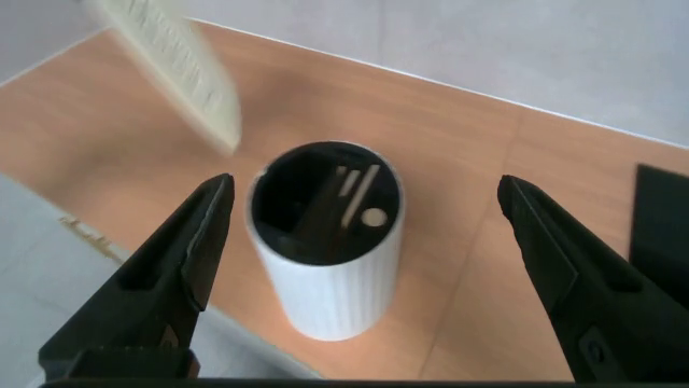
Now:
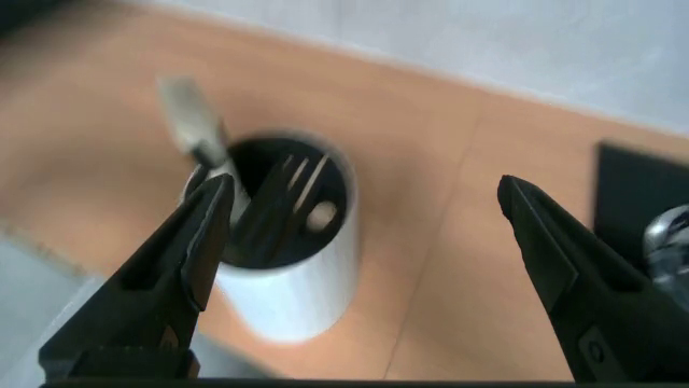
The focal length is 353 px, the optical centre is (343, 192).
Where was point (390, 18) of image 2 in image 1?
[431, 40]
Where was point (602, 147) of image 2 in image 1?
[640, 171]
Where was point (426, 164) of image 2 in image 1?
[462, 180]
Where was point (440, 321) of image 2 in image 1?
[474, 332]
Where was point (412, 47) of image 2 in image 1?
[451, 68]
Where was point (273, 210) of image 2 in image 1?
[328, 214]
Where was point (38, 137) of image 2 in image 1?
[100, 139]
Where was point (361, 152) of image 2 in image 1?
[398, 166]
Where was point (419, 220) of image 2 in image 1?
[454, 234]
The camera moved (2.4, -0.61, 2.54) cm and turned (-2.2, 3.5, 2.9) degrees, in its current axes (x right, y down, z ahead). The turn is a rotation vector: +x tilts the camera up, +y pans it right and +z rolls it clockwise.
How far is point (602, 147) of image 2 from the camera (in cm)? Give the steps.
Match in image 1: (640, 171)
Lens distortion: small
Corrected for the turn = (640, 171) rotated by (2.2, -3.5, -2.9) degrees = (604, 145)
Disparity in x = 604 - 602 = 2 px, too small to triangulate
Depth ~ 53.4 cm
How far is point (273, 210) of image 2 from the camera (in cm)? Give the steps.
Match in image 1: (328, 214)
Lens distortion: small
Corrected for the turn = (328, 214) rotated by (2.2, -3.5, -2.9) degrees = (307, 202)
Disparity in x = 307 - 273 = 34 px
Pixels from centre = 307 - 343 = -36 px
Depth = (focal length * move right - pixels from centre * move ahead) / disparity = (353 * 2.4 - (-36) * 2.54) / 34 = (847.2 - (-91.44)) / 34 = 938.64 / 34 = 27.6 cm
